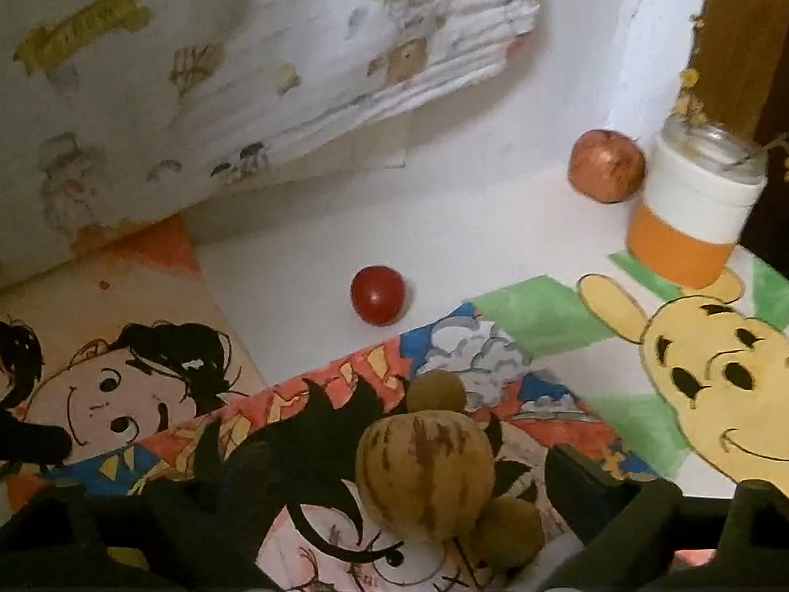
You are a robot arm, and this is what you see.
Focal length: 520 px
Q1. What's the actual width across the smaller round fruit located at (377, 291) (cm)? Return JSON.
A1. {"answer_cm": 2.9}

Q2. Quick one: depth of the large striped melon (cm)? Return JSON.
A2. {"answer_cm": 16.7}

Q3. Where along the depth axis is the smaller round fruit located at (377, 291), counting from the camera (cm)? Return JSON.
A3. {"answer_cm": 27.1}

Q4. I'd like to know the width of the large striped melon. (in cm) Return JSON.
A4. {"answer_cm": 4.8}

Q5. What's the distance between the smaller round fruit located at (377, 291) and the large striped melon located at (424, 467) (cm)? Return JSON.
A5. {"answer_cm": 12.5}

